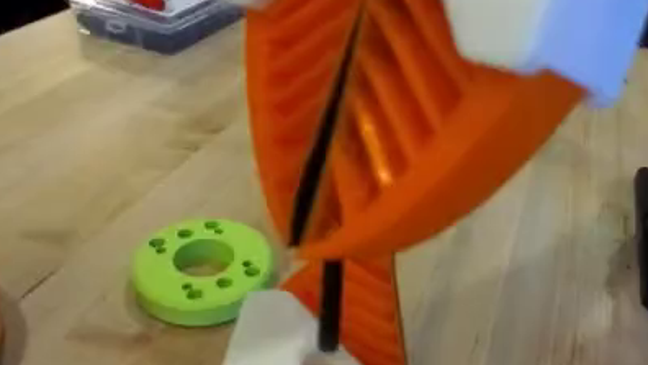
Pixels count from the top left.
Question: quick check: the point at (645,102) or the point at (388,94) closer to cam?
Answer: point at (388,94)

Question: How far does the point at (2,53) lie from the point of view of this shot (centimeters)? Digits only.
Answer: 68.7

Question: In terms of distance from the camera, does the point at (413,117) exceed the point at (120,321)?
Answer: no

